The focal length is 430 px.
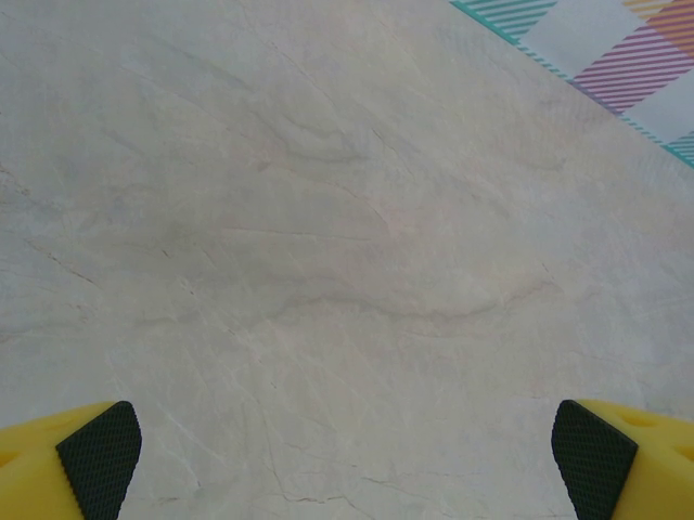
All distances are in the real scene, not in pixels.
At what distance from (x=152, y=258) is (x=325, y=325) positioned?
111 millimetres

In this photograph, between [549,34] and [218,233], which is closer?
[218,233]

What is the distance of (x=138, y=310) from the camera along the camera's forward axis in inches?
9.08

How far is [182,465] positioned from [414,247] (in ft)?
0.680

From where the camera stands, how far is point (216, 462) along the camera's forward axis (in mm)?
224

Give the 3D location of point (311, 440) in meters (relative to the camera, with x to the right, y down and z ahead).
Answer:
(-0.017, 0.104, 0.247)

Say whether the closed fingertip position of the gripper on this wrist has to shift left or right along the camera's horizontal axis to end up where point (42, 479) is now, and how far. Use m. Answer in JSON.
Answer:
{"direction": "left", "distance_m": 0.047}

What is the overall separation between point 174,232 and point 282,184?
0.079 m

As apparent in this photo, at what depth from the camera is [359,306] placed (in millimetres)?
287

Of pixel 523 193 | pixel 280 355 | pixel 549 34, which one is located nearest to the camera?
pixel 280 355

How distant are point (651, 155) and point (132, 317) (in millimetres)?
596

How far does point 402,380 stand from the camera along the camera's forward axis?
0.283m

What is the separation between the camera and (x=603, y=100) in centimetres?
52.1

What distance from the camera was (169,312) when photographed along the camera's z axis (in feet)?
0.777

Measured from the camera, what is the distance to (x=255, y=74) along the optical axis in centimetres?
31.0

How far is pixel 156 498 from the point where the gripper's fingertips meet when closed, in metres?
0.168

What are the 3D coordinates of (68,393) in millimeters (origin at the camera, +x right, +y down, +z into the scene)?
(-133, 65, 206)

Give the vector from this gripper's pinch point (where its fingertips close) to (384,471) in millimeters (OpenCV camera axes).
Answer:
(26, 94, 166)

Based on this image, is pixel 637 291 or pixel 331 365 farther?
pixel 637 291

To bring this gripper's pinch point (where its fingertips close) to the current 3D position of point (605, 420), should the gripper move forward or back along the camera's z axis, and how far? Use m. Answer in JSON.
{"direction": "back", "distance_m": 0.017}

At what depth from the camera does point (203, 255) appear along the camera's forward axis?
0.834ft

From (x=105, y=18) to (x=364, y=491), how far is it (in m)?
0.340

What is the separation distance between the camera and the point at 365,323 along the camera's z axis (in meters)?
0.285

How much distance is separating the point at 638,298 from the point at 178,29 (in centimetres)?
47.1

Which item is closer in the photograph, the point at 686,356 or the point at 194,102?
the point at 194,102

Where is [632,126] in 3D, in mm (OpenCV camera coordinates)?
(373, -173, 538)

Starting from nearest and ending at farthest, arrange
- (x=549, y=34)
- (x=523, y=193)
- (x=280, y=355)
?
(x=280, y=355) → (x=523, y=193) → (x=549, y=34)
